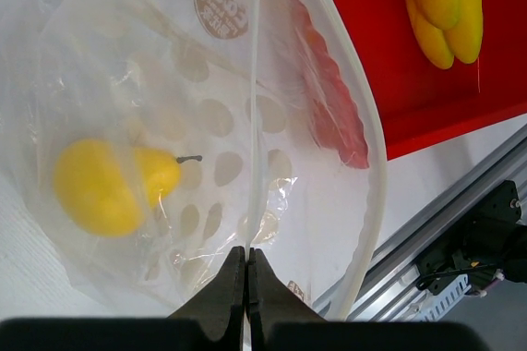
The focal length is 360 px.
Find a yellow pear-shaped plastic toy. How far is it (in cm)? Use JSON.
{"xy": [96, 195], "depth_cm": 29.4}
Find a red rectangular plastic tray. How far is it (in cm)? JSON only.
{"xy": [430, 105], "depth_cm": 43.7}
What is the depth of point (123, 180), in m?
0.301
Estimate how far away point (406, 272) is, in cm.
48.0
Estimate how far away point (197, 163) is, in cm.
33.4
